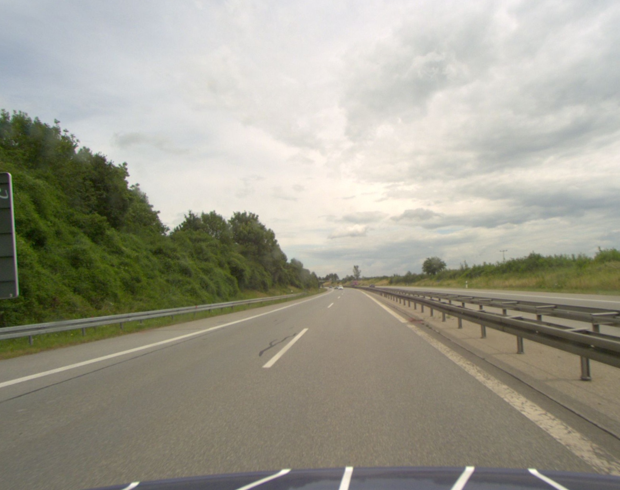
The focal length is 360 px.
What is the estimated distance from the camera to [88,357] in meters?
9.85

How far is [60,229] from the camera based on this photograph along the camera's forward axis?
21461 mm

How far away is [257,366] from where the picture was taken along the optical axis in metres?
7.43

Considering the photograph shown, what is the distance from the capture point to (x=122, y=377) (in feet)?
23.8

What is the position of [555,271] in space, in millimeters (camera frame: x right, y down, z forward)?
(26094, 2685, 34989)

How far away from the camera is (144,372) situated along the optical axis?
7.54m

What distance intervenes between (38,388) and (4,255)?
23.7 feet

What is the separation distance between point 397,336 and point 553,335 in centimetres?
421

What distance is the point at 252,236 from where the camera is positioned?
198ft

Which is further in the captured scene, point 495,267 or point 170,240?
point 495,267

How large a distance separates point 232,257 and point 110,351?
3323 centimetres

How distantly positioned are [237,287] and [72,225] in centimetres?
1702

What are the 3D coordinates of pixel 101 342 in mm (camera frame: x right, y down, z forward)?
(-7039, 3401, 12807)

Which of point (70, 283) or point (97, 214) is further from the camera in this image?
point (97, 214)

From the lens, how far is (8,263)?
11999mm

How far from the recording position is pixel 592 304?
15369 mm

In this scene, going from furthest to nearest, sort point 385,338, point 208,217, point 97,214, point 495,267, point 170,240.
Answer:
1. point 495,267
2. point 208,217
3. point 170,240
4. point 97,214
5. point 385,338

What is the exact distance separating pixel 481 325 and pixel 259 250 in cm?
5576

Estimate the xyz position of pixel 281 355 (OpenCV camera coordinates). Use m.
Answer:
(-0.64, 2.68, 8.52)

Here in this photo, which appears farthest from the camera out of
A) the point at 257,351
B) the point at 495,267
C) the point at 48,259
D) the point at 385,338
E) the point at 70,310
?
the point at 495,267

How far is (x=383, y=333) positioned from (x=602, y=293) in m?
19.8

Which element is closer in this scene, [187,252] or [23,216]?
[23,216]

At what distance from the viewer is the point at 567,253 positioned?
35.9 m
